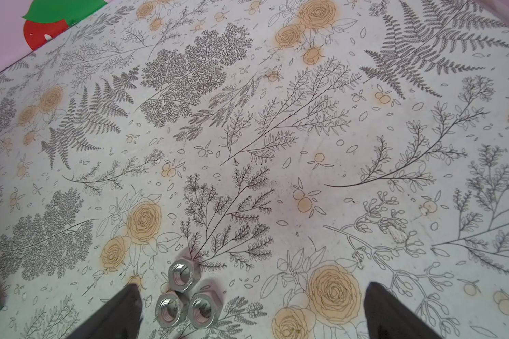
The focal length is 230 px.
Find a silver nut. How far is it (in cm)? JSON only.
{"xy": [185, 275], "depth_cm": 20.1}
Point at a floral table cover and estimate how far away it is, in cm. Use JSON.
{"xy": [310, 128], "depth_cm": 22.1}
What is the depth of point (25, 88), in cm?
34.4
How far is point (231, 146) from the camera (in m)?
0.235
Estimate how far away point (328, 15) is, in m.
0.256
